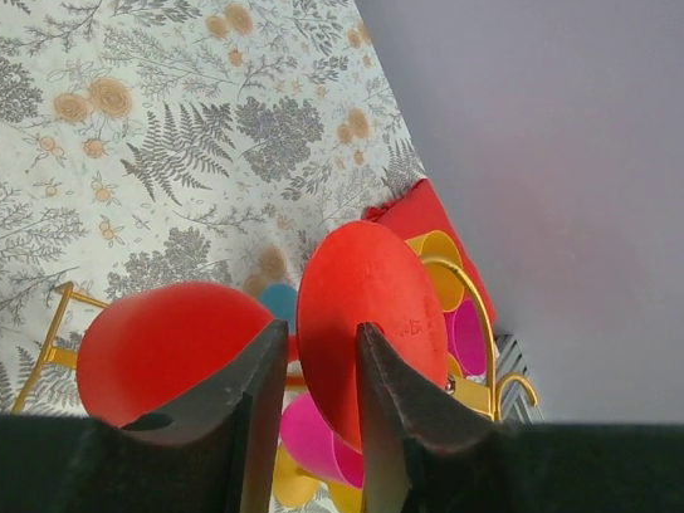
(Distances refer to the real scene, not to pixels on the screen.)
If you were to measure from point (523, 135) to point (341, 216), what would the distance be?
1.095ft

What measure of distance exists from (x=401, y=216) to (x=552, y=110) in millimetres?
278

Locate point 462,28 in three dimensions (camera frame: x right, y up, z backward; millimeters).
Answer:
(185, 352, -760)

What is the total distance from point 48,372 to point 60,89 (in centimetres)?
24.9

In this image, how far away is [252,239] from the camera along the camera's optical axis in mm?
550

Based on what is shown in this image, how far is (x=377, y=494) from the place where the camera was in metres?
0.077

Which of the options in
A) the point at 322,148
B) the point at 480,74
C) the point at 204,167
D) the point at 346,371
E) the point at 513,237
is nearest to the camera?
the point at 346,371

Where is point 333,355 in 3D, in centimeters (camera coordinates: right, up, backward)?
(-0.3, -2.9, -14.5)

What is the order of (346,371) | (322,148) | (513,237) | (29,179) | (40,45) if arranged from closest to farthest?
1. (346,371)
2. (29,179)
3. (40,45)
4. (322,148)
5. (513,237)

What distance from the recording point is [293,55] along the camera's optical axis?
2.151 ft

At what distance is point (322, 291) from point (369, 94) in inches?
26.27

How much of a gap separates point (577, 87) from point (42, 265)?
70.6 centimetres

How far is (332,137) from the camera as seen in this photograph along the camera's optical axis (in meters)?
0.682

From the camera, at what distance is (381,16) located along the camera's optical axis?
82.4 cm

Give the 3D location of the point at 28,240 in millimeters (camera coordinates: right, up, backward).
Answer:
(-257, 13, -389)

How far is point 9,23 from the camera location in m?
0.409

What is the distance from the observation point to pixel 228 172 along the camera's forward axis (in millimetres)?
545

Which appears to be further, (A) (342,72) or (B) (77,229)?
(A) (342,72)

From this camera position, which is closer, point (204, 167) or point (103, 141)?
point (103, 141)

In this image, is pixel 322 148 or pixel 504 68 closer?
pixel 322 148

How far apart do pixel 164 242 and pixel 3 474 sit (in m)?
0.470

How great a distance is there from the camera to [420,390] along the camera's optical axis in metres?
0.090

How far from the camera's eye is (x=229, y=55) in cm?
57.8
